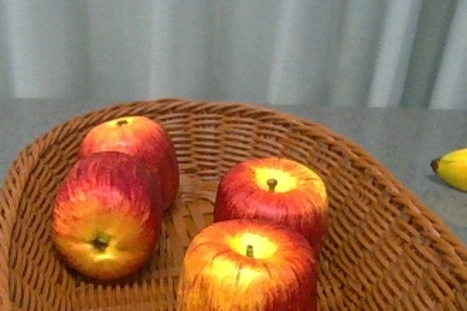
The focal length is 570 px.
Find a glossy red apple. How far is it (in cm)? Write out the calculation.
Location: (136, 136)
Endpoints: (98, 125), (179, 177)
Size in the image = √((179 − 98)² + (177 − 125)²) = 96 px
Physical size ≈ 6.6 cm
Distance from the camera = focal length × physical size / size in the image = 570 × 6.6 / 96 = 39.2 cm
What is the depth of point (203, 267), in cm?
25.5
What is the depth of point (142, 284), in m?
0.34
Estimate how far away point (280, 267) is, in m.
0.25
